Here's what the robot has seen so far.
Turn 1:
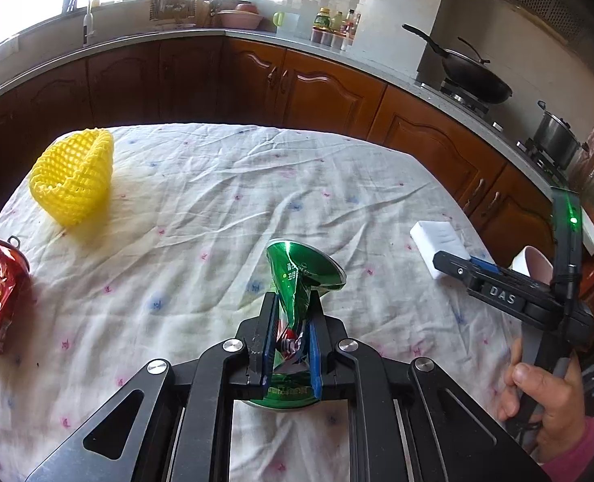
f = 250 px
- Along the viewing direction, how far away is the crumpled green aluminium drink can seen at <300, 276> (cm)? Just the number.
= 9.8
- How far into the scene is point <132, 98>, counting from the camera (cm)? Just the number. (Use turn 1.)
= 82.3
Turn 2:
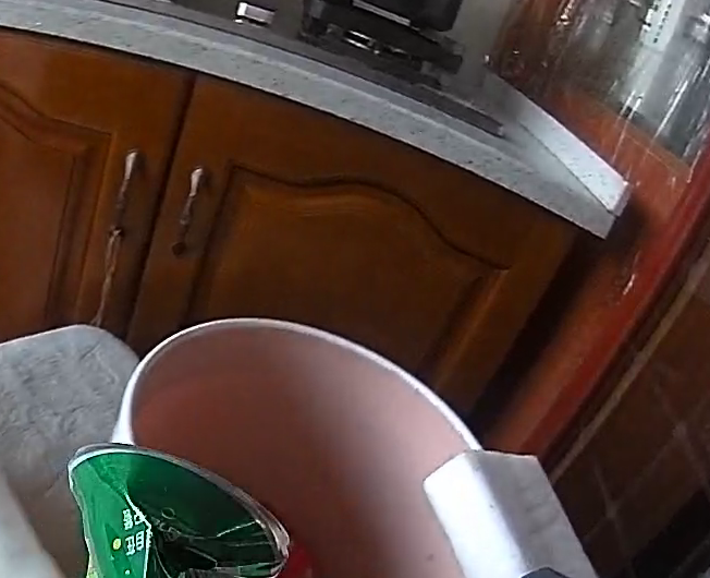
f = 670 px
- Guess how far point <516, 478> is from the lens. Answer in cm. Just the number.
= 20.7
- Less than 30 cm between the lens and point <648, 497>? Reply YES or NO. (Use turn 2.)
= NO.
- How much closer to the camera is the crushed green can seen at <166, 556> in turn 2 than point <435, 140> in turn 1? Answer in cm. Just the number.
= 55.8
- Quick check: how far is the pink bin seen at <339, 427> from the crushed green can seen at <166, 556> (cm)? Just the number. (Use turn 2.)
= 31.9
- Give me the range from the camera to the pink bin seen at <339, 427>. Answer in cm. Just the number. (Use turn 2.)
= 40.5
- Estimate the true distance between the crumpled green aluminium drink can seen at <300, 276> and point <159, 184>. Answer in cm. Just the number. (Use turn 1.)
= 20.5
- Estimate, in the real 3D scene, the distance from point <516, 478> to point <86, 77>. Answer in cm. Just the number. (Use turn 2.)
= 58.2
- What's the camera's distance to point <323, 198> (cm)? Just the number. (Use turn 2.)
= 71.2
